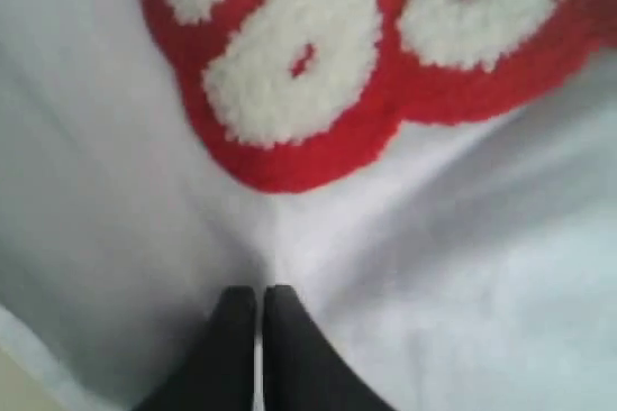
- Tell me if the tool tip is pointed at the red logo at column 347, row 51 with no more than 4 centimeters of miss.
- no
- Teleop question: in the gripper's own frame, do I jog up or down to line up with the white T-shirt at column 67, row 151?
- Up.
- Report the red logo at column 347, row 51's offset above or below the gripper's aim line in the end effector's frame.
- Up: 59 millimeters.
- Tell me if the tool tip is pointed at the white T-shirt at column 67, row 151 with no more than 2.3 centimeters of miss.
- no
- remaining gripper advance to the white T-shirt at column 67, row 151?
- About 7 millimeters.
